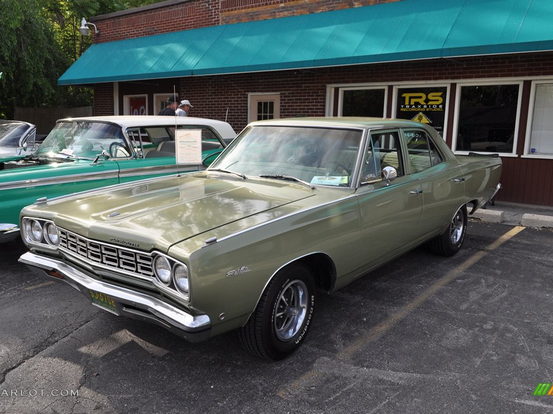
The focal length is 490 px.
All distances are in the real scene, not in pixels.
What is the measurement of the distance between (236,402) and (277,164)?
2.15 m

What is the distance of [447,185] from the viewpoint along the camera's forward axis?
212 inches

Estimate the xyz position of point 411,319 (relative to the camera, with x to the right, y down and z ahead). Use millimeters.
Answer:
(1180, 981, 4310)

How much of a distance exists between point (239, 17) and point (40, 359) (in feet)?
35.8

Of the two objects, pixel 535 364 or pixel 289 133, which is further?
pixel 289 133

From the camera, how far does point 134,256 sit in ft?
10.2

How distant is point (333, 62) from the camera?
9.59 meters

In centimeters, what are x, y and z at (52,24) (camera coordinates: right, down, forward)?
(-945, -774, 2075)

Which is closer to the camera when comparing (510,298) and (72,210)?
(72,210)

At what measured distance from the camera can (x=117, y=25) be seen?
51.1 feet

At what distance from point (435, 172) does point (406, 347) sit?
2.18 m

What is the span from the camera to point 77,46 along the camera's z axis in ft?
79.4

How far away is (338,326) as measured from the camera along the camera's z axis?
4129 millimetres

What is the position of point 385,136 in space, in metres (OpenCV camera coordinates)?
(1.04, -0.67, 4.70)

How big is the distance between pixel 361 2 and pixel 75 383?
966 centimetres

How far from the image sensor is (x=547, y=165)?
8946 millimetres

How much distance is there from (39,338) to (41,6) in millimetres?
21020

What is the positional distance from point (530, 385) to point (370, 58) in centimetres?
697

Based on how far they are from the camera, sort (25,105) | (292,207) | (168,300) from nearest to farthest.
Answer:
(168,300), (292,207), (25,105)

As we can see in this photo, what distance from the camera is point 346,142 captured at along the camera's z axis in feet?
14.3

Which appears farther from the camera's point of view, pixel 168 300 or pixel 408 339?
pixel 408 339

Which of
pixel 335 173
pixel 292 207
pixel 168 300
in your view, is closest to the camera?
pixel 168 300

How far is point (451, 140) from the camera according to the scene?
987 centimetres
